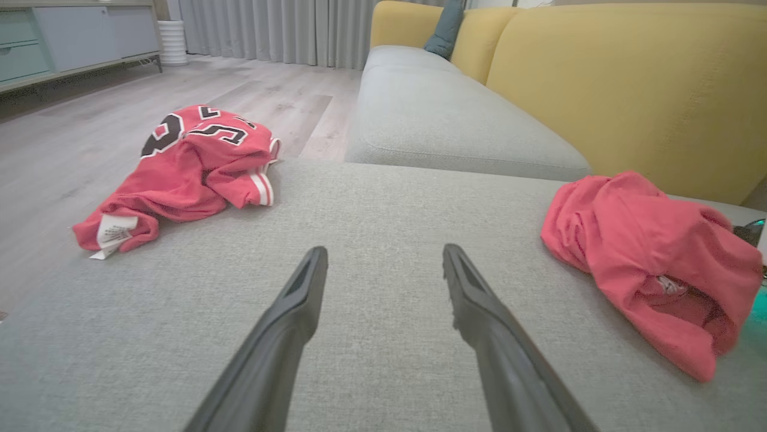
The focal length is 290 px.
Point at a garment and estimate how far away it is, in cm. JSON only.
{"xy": [647, 251], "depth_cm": 20.9}
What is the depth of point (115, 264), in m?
0.238
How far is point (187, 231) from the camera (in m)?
0.273
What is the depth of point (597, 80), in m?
0.714
